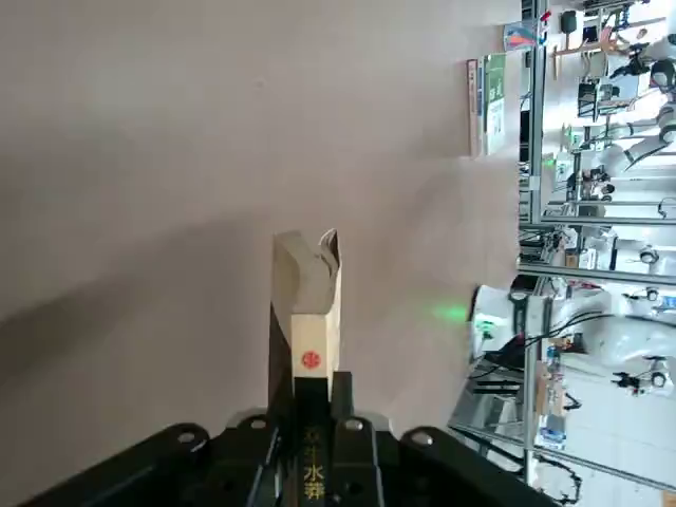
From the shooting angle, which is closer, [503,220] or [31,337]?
[31,337]

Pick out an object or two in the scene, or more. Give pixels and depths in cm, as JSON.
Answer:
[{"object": "book", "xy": [303, 301], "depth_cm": 13.5}]

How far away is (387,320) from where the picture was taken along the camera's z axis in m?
0.718

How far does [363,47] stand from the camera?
1.883 ft

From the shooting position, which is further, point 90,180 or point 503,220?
point 503,220

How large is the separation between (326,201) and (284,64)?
0.553ft

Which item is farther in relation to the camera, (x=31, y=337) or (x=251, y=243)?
(x=251, y=243)

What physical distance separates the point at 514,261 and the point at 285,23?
155.0cm

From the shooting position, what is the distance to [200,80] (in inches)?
13.89

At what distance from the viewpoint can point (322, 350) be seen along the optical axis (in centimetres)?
12.7

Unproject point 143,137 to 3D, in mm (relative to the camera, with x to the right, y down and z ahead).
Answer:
(-152, -94, 315)

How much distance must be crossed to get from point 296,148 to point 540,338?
3.204ft

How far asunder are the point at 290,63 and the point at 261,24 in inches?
2.07

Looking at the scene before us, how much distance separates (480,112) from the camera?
3.353ft

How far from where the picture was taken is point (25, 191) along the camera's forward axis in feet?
0.835

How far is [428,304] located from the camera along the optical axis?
89.0 centimetres

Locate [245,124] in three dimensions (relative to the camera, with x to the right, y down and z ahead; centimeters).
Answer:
(-9.3, -13.3, 40.2)

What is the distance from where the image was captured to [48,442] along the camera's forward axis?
277 mm
